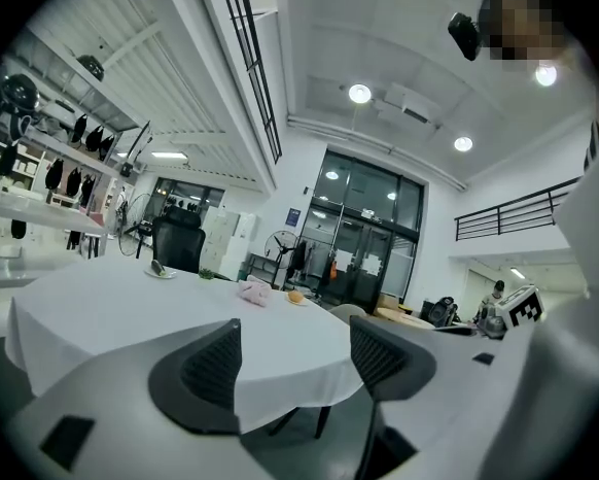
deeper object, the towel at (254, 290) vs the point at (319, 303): point at (319, 303)
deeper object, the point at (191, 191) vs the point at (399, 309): point at (191, 191)
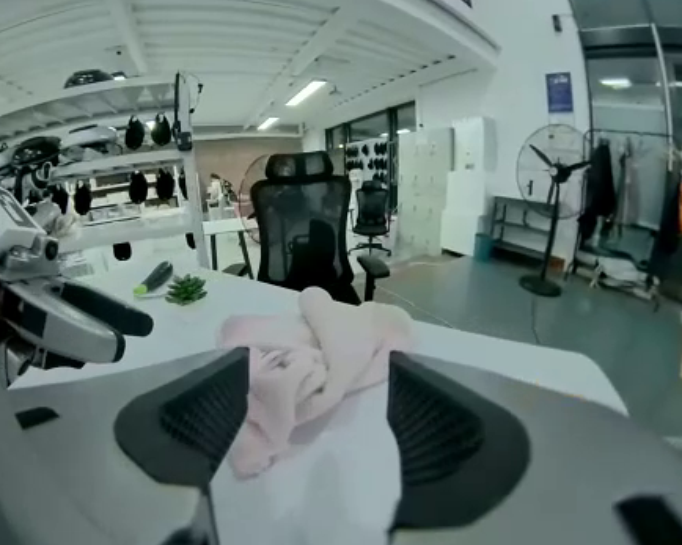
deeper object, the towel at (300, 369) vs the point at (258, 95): point at (258, 95)
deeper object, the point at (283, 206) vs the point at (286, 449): point at (283, 206)
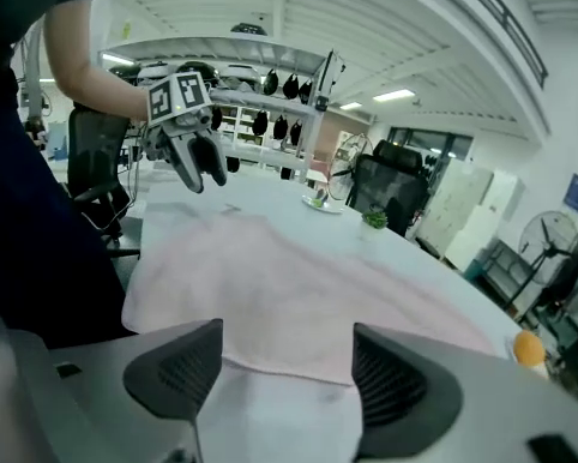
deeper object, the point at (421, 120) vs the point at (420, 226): point at (421, 120)
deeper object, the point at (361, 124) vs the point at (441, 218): point at (361, 124)
